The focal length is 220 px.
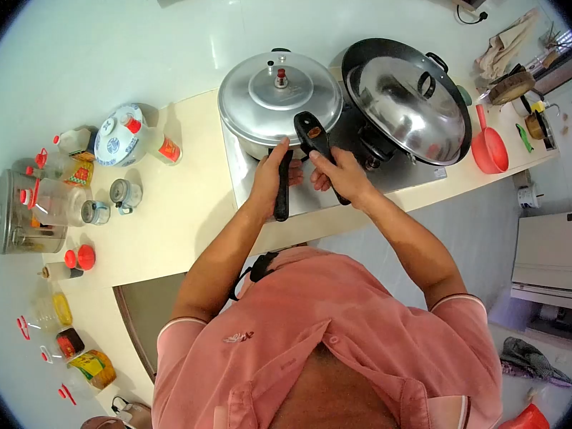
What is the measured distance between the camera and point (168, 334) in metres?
0.27

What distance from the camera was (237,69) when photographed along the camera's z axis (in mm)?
420

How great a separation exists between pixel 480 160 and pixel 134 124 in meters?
1.20

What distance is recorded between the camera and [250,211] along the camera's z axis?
38.1cm

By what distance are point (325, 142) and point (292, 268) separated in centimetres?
24.2

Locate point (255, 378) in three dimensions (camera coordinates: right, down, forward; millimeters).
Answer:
(-25, 133, 141)

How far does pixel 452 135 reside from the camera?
43.9 cm

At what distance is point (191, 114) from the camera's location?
0.66 meters

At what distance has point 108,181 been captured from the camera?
62.6 cm

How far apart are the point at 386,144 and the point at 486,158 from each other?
0.62 meters

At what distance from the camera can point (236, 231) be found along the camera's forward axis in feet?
1.23

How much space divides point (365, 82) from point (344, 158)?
11.06 inches

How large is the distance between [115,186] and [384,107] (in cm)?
80.1

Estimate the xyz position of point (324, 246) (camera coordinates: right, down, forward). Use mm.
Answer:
(265, 215, 1479)

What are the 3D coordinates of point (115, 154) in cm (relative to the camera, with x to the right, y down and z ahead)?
(-51.8, -18.5, 49.9)

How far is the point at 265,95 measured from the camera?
398 millimetres

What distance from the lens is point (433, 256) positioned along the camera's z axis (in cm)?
31.9
